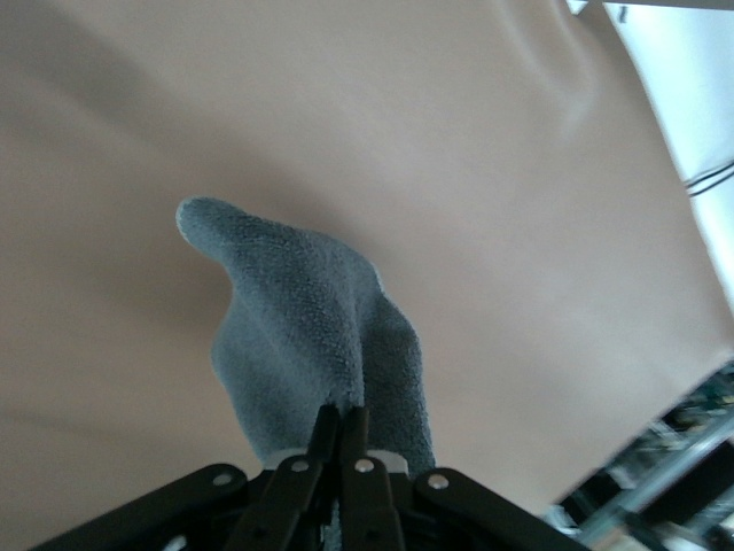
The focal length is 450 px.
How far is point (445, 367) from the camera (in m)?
0.778
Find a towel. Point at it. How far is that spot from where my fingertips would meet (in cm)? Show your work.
Where the fingertips would meet: at (342, 448), depth ≈ 16.4 cm
Towel: at (312, 333), depth ≈ 16.0 cm
Ahead = object depth - fingertip depth = 16.0 - 16.4 = -0.4 cm
Right of the fingertips ≈ -1.1 cm
Down from the fingertips ≈ -4.3 cm
Distance = sqrt(ahead^2 + right^2 + down^2) = sqrt((-0.4)^2 + (-1.1)^2 + (-4.3)^2) = 4.5 cm
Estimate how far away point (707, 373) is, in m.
1.218
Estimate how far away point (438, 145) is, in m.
0.541
